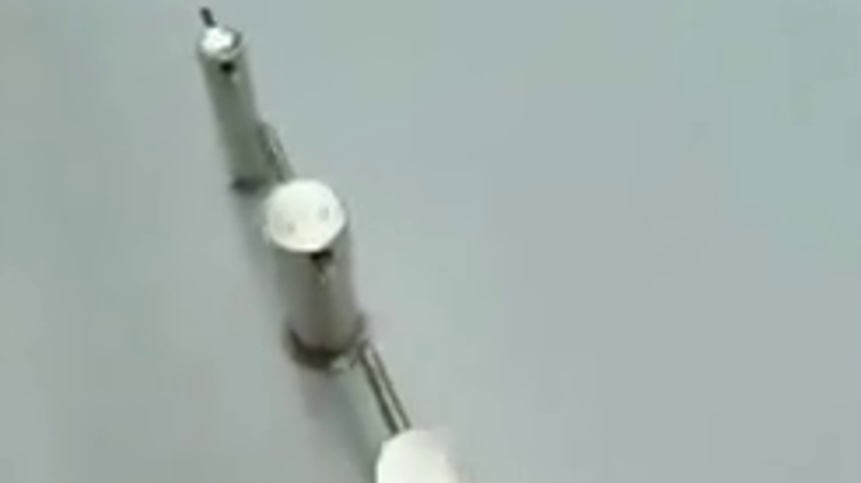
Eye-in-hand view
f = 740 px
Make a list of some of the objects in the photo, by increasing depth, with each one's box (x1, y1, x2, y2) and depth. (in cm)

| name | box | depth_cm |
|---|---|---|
| silver metal cylinder | [262, 178, 364, 368] | 16.6 |
| silver metal cylinder | [196, 10, 276, 192] | 20.1 |

